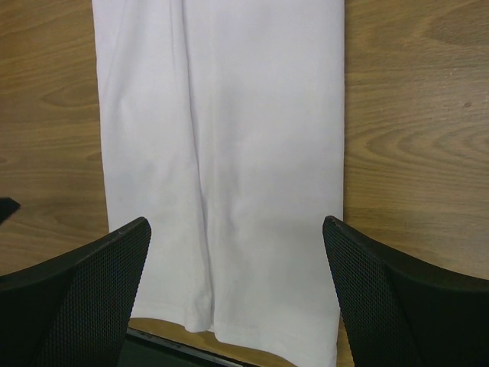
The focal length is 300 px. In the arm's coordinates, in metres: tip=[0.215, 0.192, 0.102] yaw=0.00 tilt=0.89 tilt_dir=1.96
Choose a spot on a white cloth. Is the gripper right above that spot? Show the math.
White cloth: at (221, 91)
Going straight down, the gripper lands at: (287, 203)
Gap right in the image: about -0.054 m
Gap up in the image: about 0.089 m
Image right, in the arm's axes = (cos(yaw), sin(yaw)) = (cos(0.00), sin(0.00)) = (1.000, 0.000)
Image up, in the arm's axes = (-sin(yaw), cos(yaw)) = (0.000, 1.000)
Move = gap right * image right + gap up * image up = -0.054 * (1.000, 0.000) + 0.089 * (0.000, 1.000) = (-0.054, 0.089) m
New position = tip + move = (0.215, 0.192) + (-0.054, 0.089) = (0.161, 0.281) m
Length of the move = sqrt((-0.054)^2 + 0.089^2) = 0.104 m
Lined up (within 0.02 m)? 0.104 >= 0.02, so no
